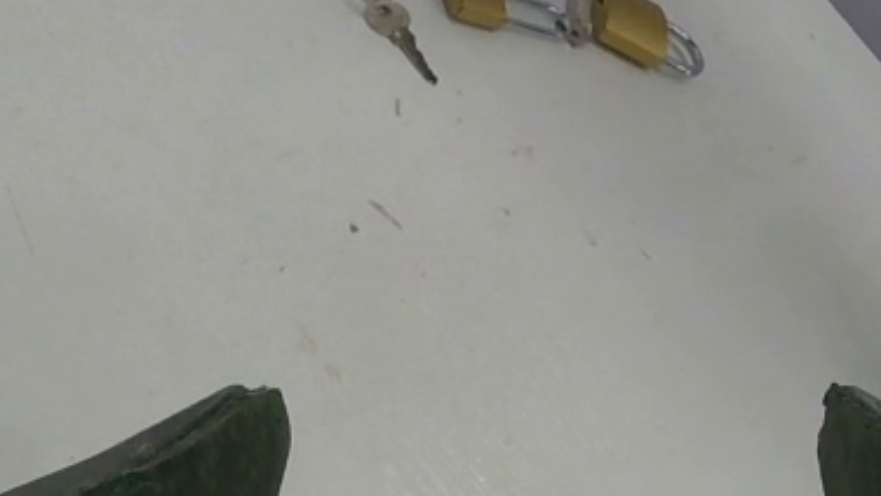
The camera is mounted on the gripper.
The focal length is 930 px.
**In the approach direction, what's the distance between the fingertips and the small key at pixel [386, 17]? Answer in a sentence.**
The small key at pixel [386, 17] lies ahead of the gripper tips, along the gripper axis, by 26.6 centimeters.

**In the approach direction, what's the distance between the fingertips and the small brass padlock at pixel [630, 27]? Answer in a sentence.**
The small brass padlock at pixel [630, 27] lies ahead of the gripper tips, along the gripper axis, by 33.5 centimeters.

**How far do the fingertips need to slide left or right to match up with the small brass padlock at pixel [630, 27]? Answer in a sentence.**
The horizontal offset in the image from the tool tip to the small brass padlock at pixel [630, 27] is 4.0 centimeters right.

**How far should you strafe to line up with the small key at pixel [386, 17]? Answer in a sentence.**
Measured sideways from the fingers, the position of the small key at pixel [386, 17] is 7.3 centimeters left.

